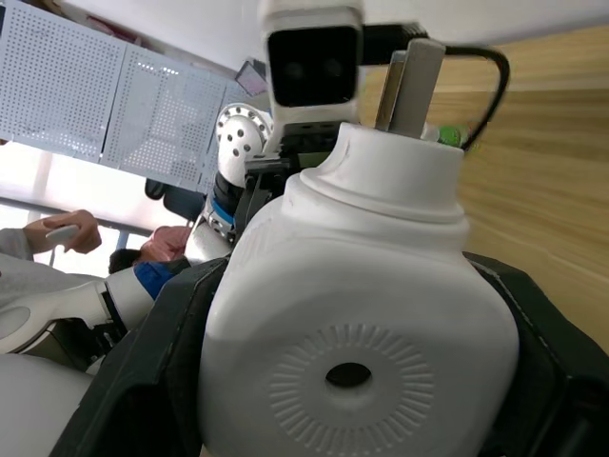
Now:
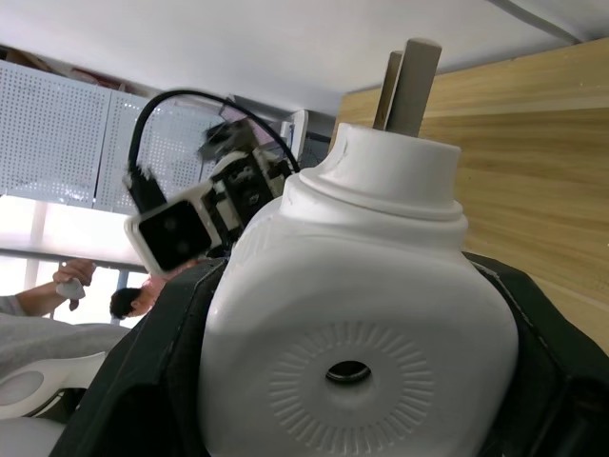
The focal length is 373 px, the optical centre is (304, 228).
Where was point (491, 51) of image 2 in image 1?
[543, 24]
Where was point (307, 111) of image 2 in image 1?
hidden
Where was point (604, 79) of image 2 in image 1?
out of view
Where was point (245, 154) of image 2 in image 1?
moved
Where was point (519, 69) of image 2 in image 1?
[575, 42]
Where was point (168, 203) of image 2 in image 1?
moved
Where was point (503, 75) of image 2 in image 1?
[556, 49]
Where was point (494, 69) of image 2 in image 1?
[545, 43]
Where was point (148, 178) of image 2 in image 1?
moved
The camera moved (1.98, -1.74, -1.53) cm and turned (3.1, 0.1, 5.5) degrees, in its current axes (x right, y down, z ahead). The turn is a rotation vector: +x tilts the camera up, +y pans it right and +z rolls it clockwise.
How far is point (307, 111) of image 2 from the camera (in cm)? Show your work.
Match in image 1: hidden, so can't triangulate
Estimated depth ≈ 106.2 cm
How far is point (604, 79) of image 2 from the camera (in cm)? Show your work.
Match in image 1: out of view, so can't triangulate
Estimated depth ≈ 28.3 cm
